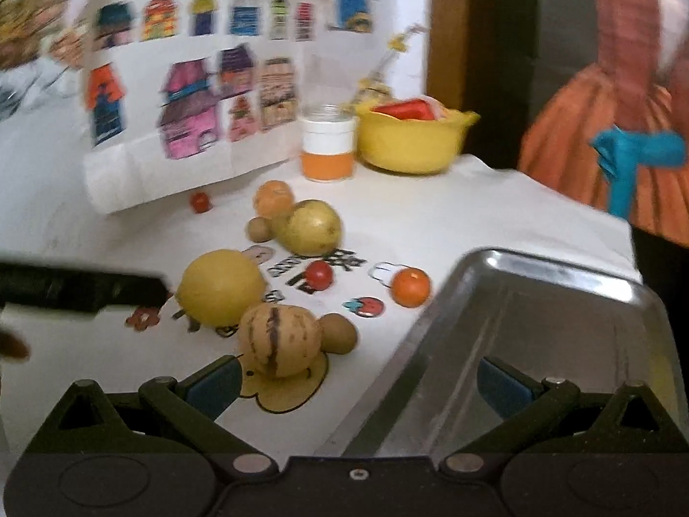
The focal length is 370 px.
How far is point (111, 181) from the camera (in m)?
0.300
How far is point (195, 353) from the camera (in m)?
0.229
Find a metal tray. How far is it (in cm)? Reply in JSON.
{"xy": [550, 318], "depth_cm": 26.5}
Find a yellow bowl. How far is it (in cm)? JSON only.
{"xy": [421, 147], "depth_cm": 50.5}
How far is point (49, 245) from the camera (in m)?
0.267
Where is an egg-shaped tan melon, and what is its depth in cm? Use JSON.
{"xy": [278, 336], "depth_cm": 19.3}
